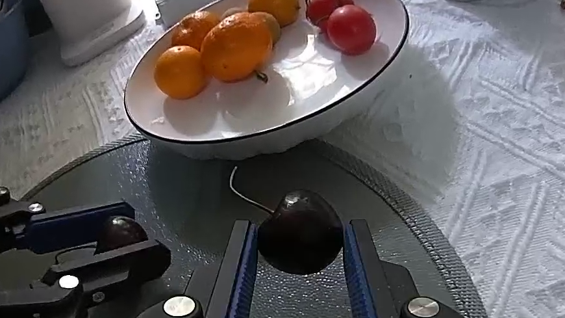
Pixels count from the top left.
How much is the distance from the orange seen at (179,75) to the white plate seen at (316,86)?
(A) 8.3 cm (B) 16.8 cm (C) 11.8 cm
A

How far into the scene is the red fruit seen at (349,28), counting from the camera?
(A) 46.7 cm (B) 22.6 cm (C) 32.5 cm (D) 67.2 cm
B

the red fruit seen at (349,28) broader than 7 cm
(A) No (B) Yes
A

